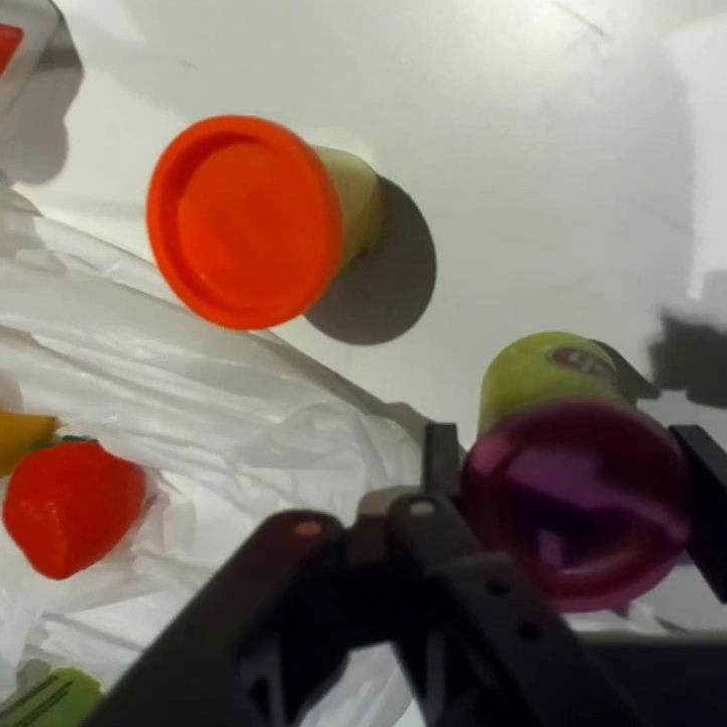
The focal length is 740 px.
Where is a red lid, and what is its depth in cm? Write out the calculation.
Location: (245, 205)
Edge pixels: (245, 117), (245, 329)
Size in the image = 329 - 117 = 212 px
Actual size: about 5.0 cm
Depth = focal length * actual size / size in the image = 740 * 5.0 / 212 = 17.5 cm
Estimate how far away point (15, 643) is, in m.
0.320
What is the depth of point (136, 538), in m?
0.278
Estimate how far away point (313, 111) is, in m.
0.223
